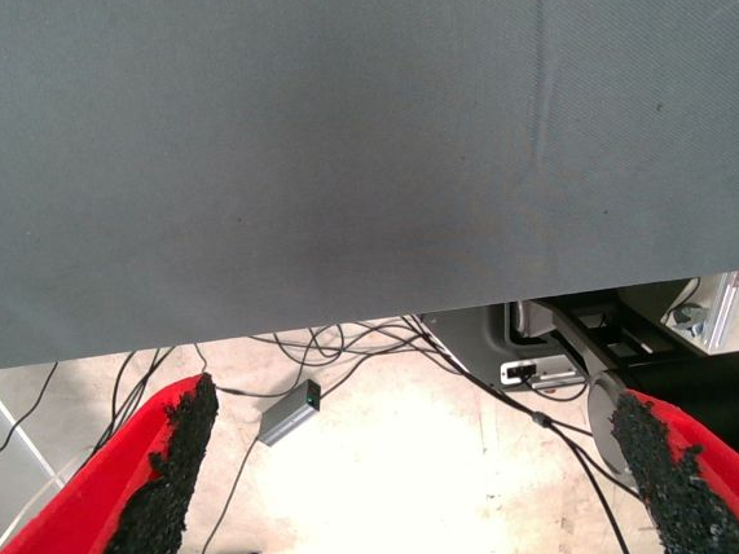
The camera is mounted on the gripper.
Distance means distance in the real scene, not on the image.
what is distance between point [215, 214] and point [563, 121]
Tell me briefly. They're about 14.6cm apart.
Checking: how far is point [641, 405] from my camera right now? Tell me briefly. Depth: 8.9cm.
Is point [563, 121] less than 30cm from the camera? Yes
What's the camera depth reading for point [339, 232]? Tell me briefly. 21.8cm, roughly.
